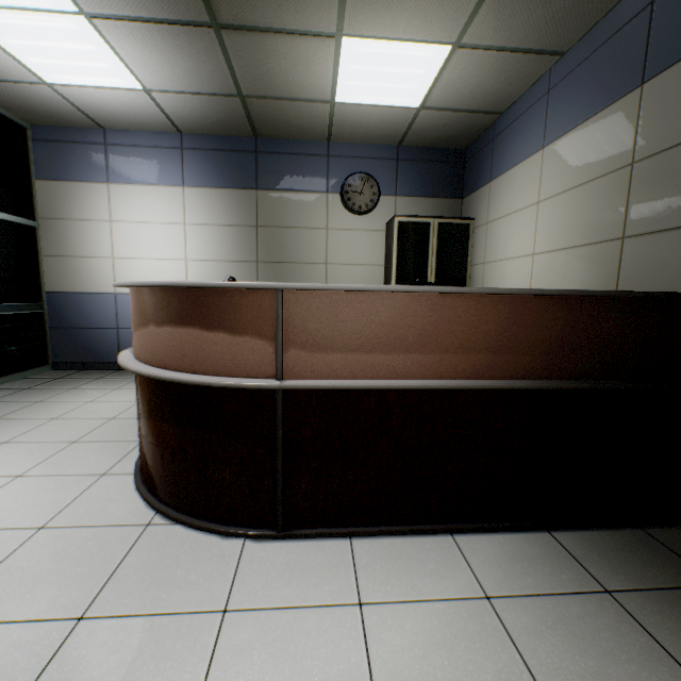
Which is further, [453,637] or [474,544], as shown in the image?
[474,544]

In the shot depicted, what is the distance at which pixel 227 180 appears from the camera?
4.77m

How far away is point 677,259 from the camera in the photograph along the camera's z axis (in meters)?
2.06

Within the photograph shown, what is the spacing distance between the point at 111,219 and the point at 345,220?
3.26 meters

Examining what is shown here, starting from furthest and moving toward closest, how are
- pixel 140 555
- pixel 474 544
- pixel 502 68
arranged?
pixel 502 68
pixel 474 544
pixel 140 555

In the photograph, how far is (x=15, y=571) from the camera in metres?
1.40

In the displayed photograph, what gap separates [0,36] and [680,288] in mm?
5526

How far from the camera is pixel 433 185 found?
5000 mm

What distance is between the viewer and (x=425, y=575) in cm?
143

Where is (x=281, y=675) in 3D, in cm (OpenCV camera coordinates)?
(-18, 103, 104)

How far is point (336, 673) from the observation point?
1.05 m

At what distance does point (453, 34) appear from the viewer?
2.79 meters

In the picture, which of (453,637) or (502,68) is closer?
(453,637)

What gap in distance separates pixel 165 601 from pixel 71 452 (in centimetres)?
172

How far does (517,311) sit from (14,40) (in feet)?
15.2

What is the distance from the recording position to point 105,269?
480cm

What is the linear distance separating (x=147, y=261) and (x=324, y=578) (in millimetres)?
4830

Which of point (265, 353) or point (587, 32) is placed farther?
point (587, 32)

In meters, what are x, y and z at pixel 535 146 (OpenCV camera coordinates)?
(1.95, -1.94, 3.39)

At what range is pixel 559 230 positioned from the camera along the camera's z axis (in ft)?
10.0

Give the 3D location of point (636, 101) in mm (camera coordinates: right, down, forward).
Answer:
(2028, -1635, 2330)

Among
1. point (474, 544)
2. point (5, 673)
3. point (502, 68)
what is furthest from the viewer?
point (502, 68)

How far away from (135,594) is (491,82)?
4.71 metres
